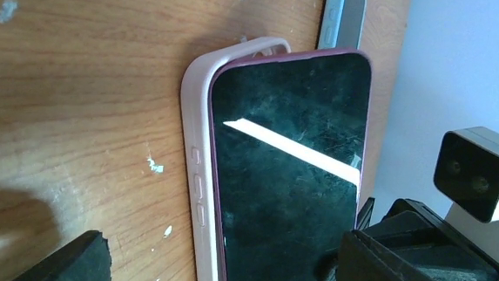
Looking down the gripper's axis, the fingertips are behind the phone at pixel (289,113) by 5.5 cm.
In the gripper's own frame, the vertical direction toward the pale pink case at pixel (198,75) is up.
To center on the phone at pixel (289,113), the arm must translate right.
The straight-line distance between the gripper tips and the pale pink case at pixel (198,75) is 6.1 cm.
